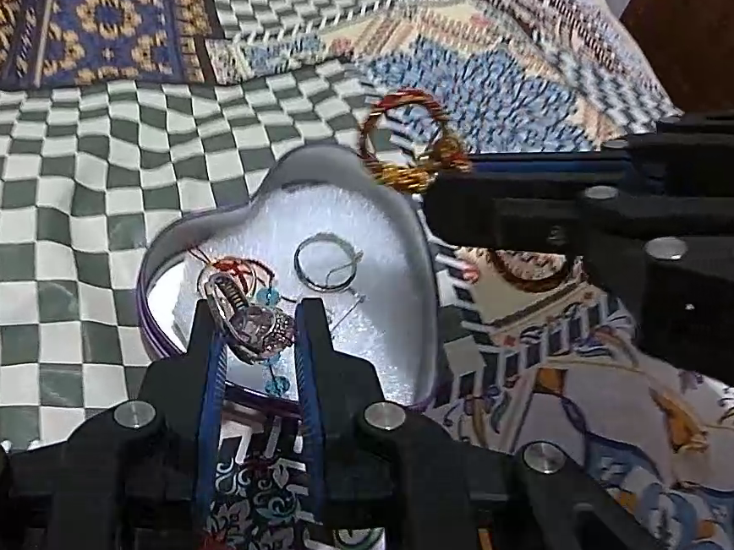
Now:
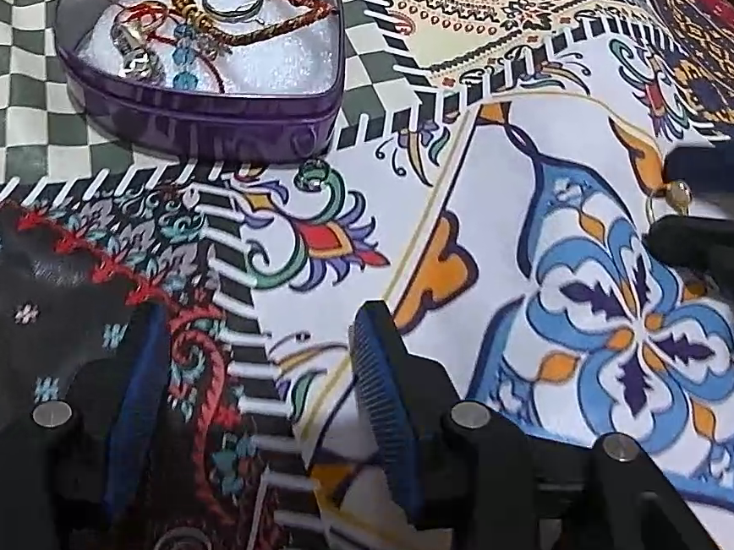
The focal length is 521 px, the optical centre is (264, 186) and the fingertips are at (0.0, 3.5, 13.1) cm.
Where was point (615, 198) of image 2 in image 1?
[650, 467]
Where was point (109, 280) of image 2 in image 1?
out of view
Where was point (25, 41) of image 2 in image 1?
[90, 271]
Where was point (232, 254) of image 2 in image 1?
[322, 532]
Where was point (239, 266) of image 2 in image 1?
[328, 541]
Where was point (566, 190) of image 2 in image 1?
[609, 467]
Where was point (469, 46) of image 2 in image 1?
[530, 299]
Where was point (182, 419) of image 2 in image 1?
out of view
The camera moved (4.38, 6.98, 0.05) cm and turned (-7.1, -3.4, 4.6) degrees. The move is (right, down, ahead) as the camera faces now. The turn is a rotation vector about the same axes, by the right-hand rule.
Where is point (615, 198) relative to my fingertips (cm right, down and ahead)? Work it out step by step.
In image 1: (650, 467)
Lens distortion: too large to triangulate
Depth by eye ≈ 12.3 cm
Right of the camera ≈ 9.9 cm
Down from the camera ≈ 0.4 cm
Offset = (right, down, depth) - fingertips = (9.9, 0.4, 12.3) - (0.0, 3.5, 13.1) = (9.9, -3.1, -0.8) cm
Between the fingers? no
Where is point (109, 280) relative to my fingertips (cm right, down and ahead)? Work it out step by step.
In image 1: out of view, so can't triangulate
Depth by eye ≈ 13.8 cm
Right of the camera ≈ -4.3 cm
Down from the camera ≈ 2.6 cm
Offset = (right, down, depth) - fingertips = (-4.3, 2.6, 13.8) - (0.0, 3.5, 13.1) = (-4.3, -0.9, 0.7) cm
Between the fingers? maybe
